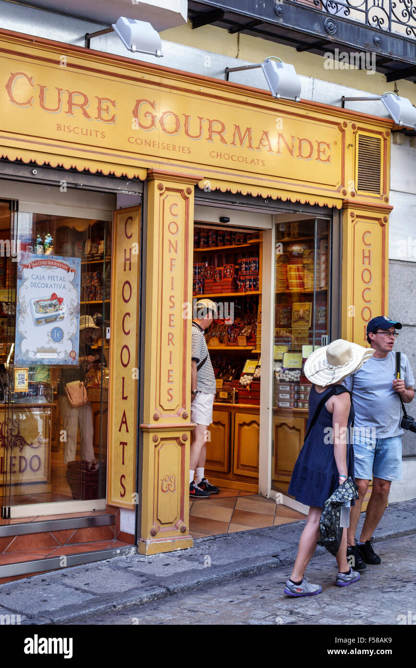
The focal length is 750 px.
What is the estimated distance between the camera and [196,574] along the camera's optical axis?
18.6 feet

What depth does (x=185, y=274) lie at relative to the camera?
6.49 m

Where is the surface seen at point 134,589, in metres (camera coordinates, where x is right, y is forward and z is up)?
(-0.52, 5.29, -1.81)

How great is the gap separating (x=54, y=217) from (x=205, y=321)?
8.04ft

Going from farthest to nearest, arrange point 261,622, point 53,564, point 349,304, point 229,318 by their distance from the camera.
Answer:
point 229,318 → point 349,304 → point 53,564 → point 261,622

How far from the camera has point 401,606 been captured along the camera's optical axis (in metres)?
4.93

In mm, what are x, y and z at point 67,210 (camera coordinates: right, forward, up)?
(-1206, 6457, 1061)

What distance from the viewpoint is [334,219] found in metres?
7.75

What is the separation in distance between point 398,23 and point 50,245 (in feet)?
15.2

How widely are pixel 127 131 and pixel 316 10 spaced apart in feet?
8.32

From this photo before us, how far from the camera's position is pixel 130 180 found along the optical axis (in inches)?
247

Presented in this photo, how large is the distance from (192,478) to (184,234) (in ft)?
9.77

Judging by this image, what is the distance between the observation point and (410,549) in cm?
660

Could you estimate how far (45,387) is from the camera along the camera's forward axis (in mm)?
6438

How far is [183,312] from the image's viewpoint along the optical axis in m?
6.46

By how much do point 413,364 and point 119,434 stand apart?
369 cm

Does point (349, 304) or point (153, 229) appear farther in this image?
point (349, 304)

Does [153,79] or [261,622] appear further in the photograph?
[153,79]

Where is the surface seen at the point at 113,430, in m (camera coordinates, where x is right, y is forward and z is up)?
(-0.83, 6.62, -0.85)

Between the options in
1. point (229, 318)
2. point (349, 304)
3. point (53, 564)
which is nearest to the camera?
point (53, 564)

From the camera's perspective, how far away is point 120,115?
6074 mm

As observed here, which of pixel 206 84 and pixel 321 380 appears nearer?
pixel 321 380

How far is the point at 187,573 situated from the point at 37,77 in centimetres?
391
